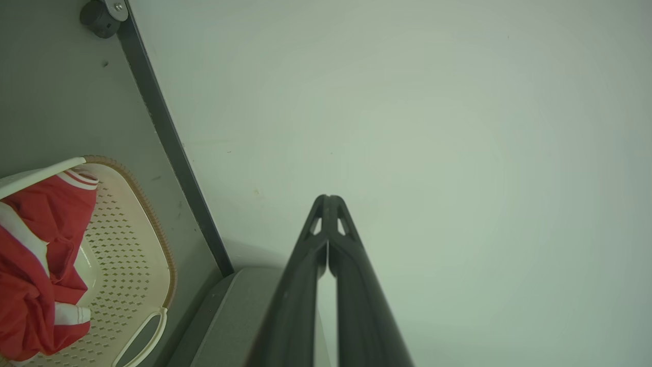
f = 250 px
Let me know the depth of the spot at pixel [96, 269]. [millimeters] Approximately 412 mm.
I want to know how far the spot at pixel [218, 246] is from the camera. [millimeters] I'd say 732 mm.
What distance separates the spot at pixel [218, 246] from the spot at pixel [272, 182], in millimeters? Roughly 287 mm.
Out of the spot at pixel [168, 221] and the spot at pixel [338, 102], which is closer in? the spot at pixel [338, 102]
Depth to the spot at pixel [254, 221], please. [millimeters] 683 mm from the camera.
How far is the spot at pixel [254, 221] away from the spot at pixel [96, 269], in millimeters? The distance is about 344 mm.
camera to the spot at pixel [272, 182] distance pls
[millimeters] Close to 626 mm.
